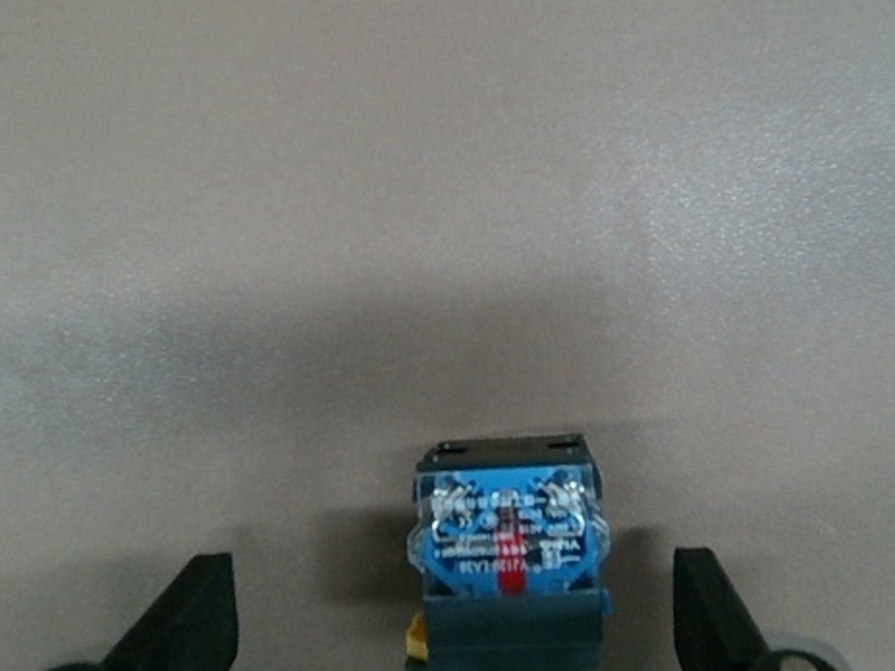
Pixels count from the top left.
[request] For the next grasp on the button near (510, 571), shift left or shift right?
A. left B. right
[reply] B. right
[request] From the camera, how far is the button near (510, 571)?
A. 13.6 cm B. 29.0 cm
[reply] A. 13.6 cm
